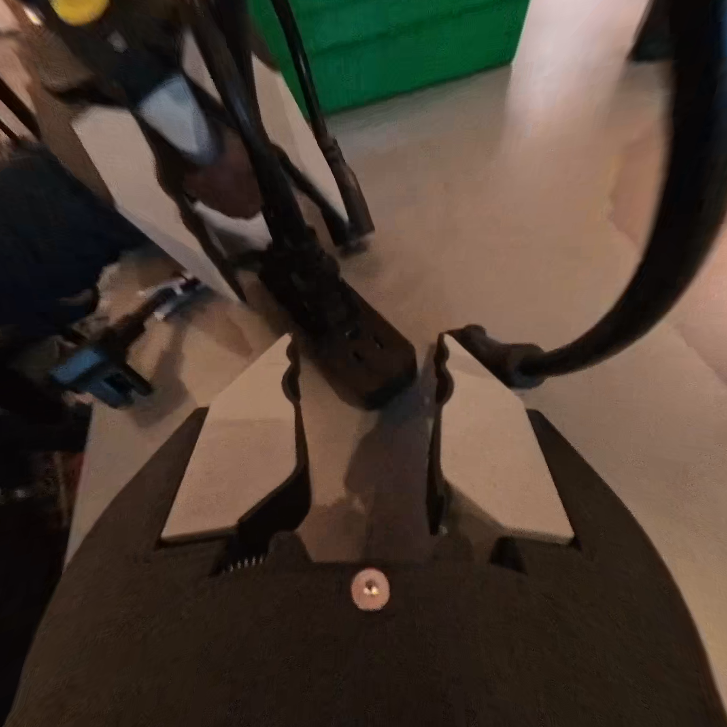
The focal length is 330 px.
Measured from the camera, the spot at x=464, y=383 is 4.0 inches away.
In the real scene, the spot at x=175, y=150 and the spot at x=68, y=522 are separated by 11.3 inches, point to point.
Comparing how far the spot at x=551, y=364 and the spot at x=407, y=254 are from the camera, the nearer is the spot at x=551, y=364.
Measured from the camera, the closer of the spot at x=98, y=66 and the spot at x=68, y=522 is the spot at x=98, y=66.
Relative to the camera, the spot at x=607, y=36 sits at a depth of 13.2 inches.
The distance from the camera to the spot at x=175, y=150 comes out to 6.7 inches.
